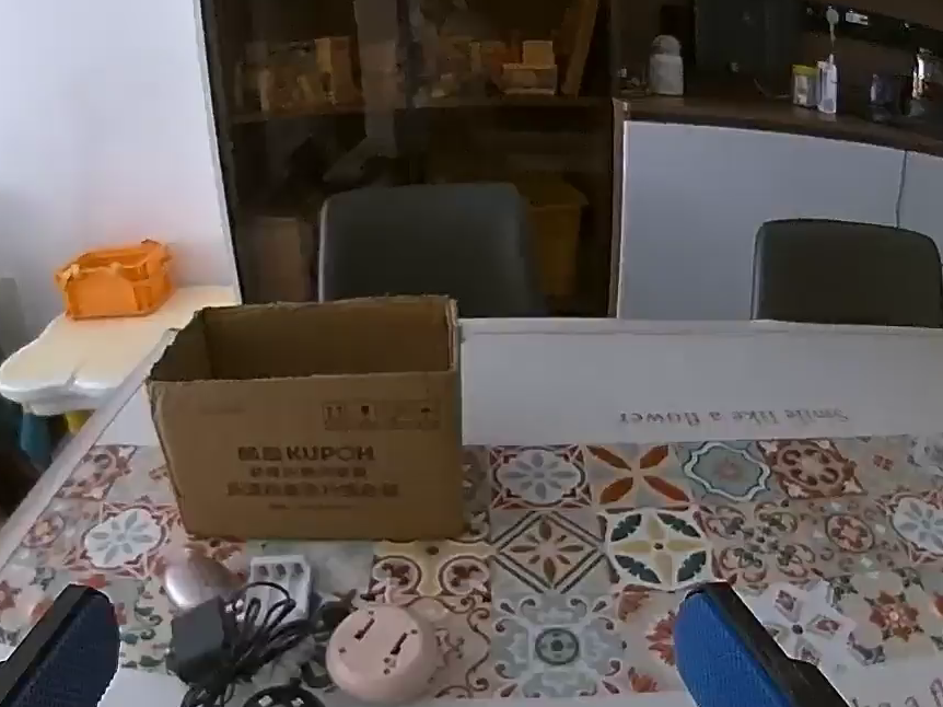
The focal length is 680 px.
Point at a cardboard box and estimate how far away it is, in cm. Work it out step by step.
Position in the image: (298, 421)
Endpoints: (157, 428), (460, 416)
Apparent size = √((460 - 157)² + (428 - 416)²) = 303 px
Real size ≈ 22.6 cm
Depth = focal length · real size / apparent size = 680 · 22.6 / 303 = 50.7 cm
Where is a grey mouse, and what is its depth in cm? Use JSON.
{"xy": [195, 580], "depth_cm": 46.6}
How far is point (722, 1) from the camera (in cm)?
126.1
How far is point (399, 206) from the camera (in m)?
1.158
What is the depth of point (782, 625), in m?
0.410
